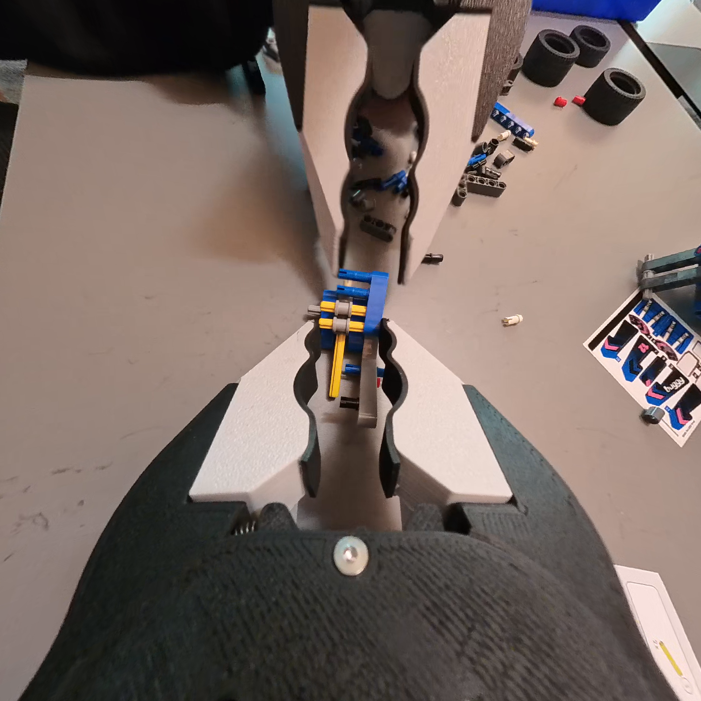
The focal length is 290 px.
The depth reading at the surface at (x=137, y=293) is 15.4 centimeters.
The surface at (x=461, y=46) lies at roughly 11.3 centimeters from the camera.
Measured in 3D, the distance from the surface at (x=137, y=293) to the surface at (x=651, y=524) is 29.8 centimeters.
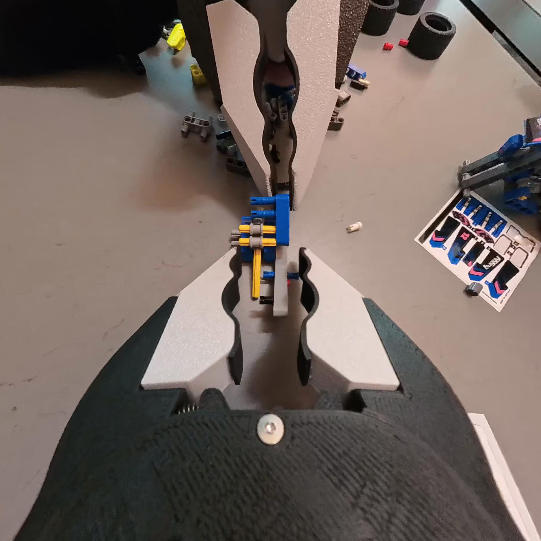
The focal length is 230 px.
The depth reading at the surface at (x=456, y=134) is 22.8 centimeters.
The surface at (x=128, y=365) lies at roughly 6.6 centimeters from the camera.
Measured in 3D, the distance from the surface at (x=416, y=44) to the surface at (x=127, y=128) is 32.4 centimeters.
